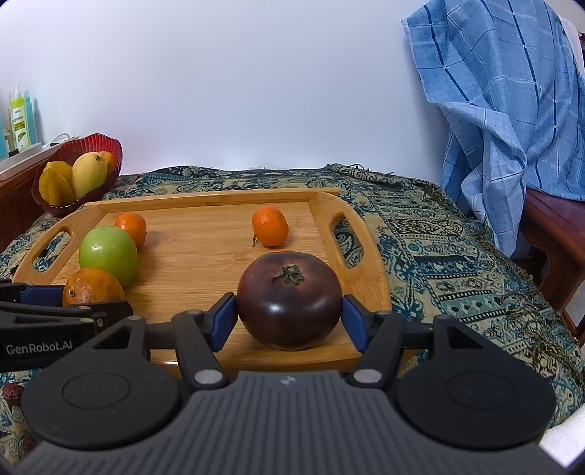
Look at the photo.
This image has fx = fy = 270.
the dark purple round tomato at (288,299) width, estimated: 5 cm.
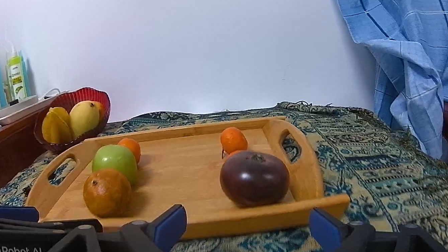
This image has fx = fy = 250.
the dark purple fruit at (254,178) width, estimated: 6 cm.
